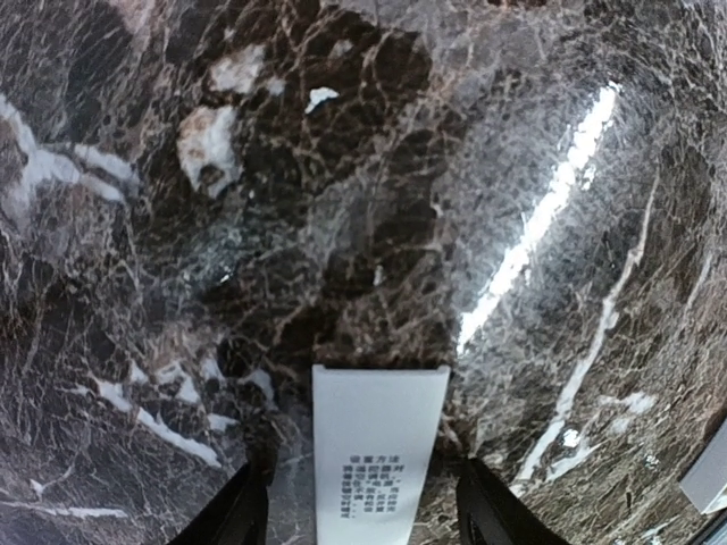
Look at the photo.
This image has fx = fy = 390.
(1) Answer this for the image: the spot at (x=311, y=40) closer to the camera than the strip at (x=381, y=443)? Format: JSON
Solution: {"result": true}
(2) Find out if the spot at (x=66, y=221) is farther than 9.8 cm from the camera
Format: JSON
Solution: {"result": false}
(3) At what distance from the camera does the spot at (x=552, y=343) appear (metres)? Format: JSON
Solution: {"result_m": 0.084}
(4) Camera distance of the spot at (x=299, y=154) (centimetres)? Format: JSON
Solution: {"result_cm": 6.8}
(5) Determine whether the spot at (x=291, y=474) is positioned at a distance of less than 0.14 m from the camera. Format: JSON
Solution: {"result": true}
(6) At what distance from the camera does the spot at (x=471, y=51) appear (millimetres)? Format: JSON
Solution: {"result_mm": 62}
